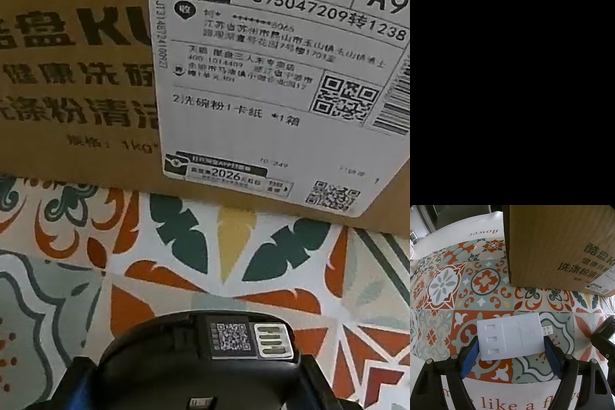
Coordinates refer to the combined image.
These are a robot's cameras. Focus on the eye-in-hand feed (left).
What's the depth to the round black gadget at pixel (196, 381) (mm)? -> Maybe 94 mm.
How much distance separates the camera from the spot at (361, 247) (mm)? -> The camera is 158 mm from the spot at (361, 247).
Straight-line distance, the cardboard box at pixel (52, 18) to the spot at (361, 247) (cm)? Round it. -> I'd say 14 cm.
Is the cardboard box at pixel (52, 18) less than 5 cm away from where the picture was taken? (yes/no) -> No
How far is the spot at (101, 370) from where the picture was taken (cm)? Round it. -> 10 cm, roughly.
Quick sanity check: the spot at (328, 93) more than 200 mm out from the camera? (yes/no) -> No
